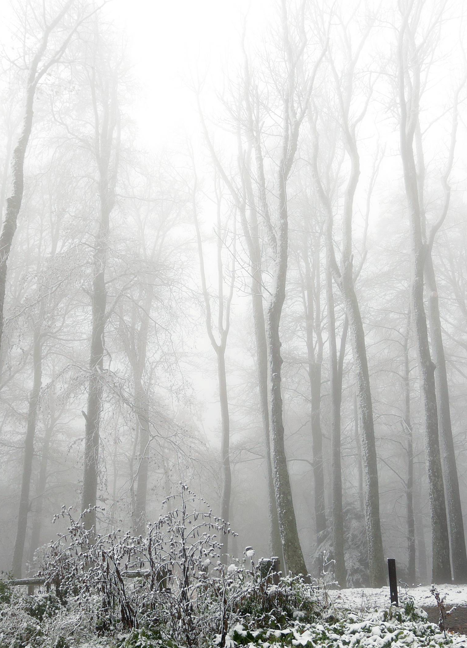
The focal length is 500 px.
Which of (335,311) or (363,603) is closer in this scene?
(363,603)

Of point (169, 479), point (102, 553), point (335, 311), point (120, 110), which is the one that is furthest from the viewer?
point (335, 311)

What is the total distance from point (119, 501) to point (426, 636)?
26.8 feet

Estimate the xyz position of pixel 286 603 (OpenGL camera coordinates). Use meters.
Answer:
(0.61, -3.16, -5.49)

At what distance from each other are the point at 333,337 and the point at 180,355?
538 cm

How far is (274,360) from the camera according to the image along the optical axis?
32.2ft

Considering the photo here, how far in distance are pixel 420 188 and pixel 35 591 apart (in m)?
14.2

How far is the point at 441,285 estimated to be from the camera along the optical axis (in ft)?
66.9

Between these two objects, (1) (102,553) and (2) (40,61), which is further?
(2) (40,61)

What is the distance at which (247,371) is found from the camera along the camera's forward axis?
80.8ft

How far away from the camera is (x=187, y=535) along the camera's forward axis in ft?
16.5

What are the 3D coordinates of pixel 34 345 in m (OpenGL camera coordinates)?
(-6.45, -0.70, -16.21)

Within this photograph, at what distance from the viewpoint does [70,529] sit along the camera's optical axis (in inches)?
219

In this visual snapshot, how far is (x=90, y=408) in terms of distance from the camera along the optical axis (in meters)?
11.7

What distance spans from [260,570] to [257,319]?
9.56 m

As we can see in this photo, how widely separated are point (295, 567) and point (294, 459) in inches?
306

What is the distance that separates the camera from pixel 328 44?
12.9m

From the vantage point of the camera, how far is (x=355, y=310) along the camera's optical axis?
12254 mm

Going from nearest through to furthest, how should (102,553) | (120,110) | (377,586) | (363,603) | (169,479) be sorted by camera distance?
(102,553) → (363,603) → (377,586) → (169,479) → (120,110)

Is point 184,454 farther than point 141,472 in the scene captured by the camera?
No

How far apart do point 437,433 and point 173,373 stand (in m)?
6.91

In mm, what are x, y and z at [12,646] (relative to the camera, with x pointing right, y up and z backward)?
(-2522, -3685, -5566)

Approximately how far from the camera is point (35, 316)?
1182 centimetres
